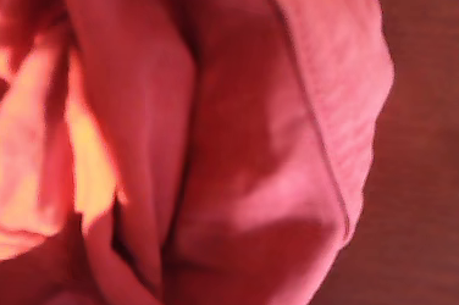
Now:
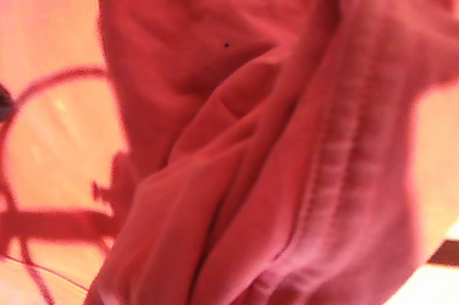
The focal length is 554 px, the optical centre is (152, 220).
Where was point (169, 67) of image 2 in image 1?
out of view
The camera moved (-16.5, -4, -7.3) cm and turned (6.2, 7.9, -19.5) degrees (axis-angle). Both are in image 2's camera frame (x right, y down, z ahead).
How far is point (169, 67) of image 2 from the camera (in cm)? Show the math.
Same point in image 1: out of view, so can't triangulate
Depth ≈ 23.1 cm
